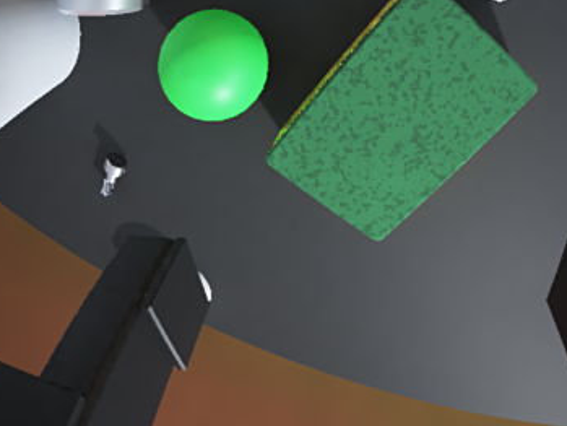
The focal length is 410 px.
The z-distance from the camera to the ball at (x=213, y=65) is 12.1 cm.
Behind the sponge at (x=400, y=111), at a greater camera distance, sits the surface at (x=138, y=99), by 5.0 cm.
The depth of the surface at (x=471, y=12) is 12.5 cm.
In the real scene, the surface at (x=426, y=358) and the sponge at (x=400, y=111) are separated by 17.4 cm, point to point.
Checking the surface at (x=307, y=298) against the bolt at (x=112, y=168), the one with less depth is the bolt at (x=112, y=168).
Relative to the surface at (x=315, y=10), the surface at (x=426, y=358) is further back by 9.7 cm.
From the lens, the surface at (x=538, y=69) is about 13.0 cm away.
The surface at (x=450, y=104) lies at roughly 12.1 cm from the camera.
